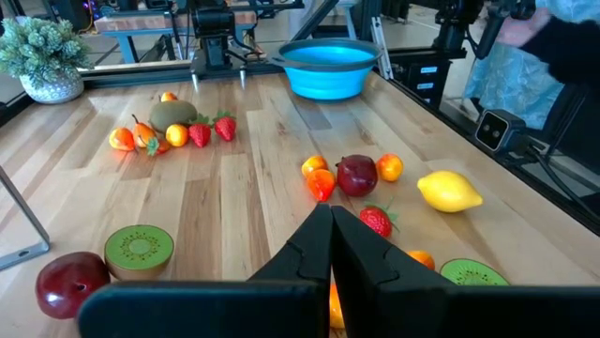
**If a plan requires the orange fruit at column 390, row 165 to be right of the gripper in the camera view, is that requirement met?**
Yes

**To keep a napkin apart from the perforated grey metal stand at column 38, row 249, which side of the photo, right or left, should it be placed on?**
Right

